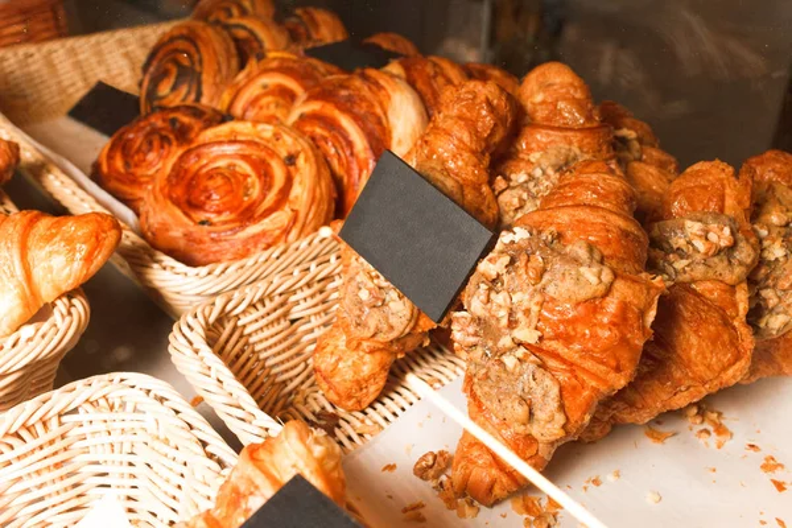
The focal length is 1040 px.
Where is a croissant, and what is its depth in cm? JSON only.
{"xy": [552, 325], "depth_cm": 43.2}
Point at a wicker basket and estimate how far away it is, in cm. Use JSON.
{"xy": [280, 351], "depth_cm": 56.4}
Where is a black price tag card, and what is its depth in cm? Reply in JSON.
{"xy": [415, 235], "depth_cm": 47.3}
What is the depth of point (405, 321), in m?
0.50
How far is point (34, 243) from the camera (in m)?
0.55
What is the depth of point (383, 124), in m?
0.63
